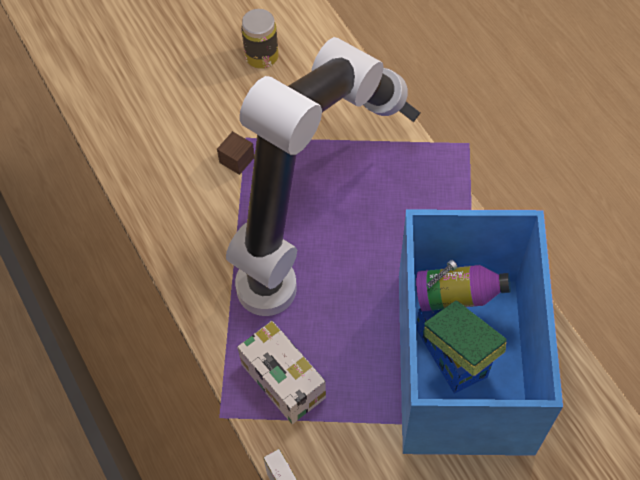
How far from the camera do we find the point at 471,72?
8.664 ft

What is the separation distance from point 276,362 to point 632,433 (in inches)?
21.75

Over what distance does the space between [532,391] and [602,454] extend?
149 mm

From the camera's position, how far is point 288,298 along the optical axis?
1.645 meters

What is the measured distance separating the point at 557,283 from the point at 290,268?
3.136 ft

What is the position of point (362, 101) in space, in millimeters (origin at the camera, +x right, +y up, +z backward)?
(64, 208, -1540)

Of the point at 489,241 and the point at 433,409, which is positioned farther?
the point at 489,241

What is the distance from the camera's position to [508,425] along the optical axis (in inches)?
56.10

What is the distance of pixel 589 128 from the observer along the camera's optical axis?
2551mm

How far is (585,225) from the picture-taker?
2.421 meters

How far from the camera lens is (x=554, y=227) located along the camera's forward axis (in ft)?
7.938

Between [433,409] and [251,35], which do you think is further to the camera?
[251,35]

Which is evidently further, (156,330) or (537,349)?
(156,330)

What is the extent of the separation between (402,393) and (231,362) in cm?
27.6

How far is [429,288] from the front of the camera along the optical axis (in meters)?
1.529

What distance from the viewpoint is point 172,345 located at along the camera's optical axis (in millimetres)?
2294

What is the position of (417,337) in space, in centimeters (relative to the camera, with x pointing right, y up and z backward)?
(15.6, -15.6, -163.9)
